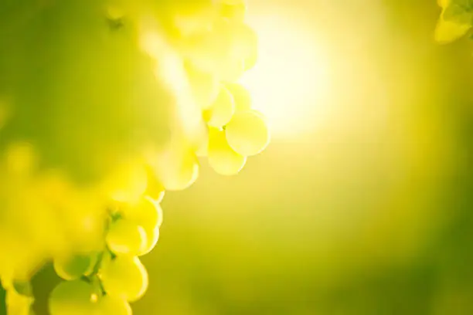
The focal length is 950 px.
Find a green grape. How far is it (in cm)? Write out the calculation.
Pixel: (124, 278)
Opposite edges: (103, 269), (147, 288)
Size in pixels = sqrt((147 - 103)^2 + (288 - 269)^2) = 48 px
True size: about 1.6 cm
Depth = focal length * true size / size in pixels = 950 * 1.6 / 48 = 31.7 cm
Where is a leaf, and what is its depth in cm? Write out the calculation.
Pixel: (452, 25)
Opposite edges: (436, 41), (468, 12)
Size in pixels = sqrt((468 - 436)^2 + (41 - 12)^2) = 43 px
True size: about 1.8 cm
Depth = focal length * true size / size in pixels = 950 * 1.8 / 43 = 39.8 cm
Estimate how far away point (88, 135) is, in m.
0.281
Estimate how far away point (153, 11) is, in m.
0.300
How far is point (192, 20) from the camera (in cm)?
30.7
